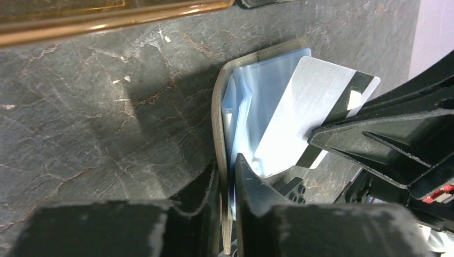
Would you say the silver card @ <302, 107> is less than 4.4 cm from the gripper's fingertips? Nope.
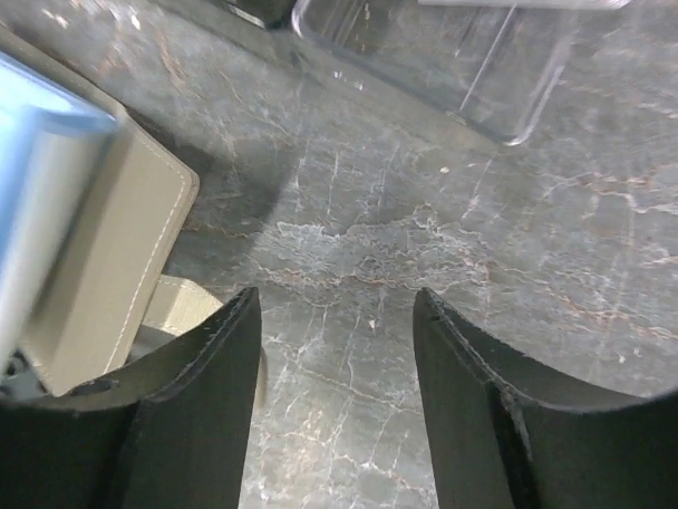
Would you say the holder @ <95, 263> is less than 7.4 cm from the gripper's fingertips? Nope.
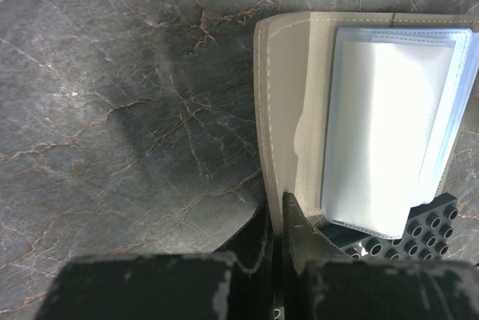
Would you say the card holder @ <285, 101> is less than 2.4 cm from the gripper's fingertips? Nope.
